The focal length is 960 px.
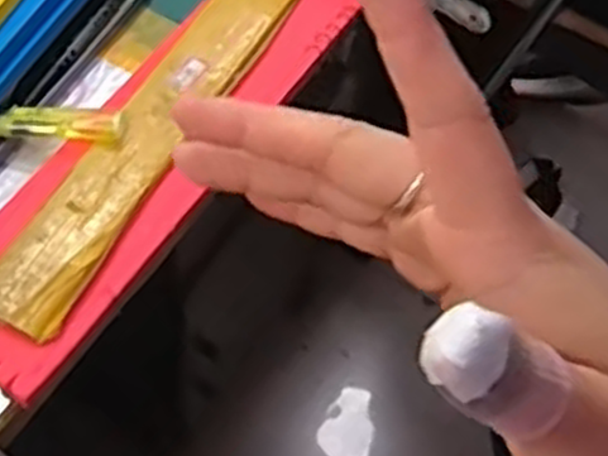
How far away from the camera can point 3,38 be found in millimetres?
499

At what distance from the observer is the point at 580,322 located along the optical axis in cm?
23.5

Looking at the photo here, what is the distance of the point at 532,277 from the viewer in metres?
0.234

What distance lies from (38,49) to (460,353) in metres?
0.394

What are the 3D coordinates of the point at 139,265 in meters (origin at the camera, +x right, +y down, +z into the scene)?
(-0.083, 0.019, 0.477)

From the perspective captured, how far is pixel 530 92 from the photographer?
4.577ft

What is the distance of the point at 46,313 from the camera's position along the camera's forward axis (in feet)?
1.486

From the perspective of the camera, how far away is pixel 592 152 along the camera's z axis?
1406 millimetres

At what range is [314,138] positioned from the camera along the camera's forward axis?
0.264 m

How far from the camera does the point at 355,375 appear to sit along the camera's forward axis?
1.274 meters

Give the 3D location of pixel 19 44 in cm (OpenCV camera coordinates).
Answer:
(-15.8, -10.1, 50.9)

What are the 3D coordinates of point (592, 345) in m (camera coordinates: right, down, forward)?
(0.064, 0.026, 0.234)

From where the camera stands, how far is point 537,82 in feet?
4.575
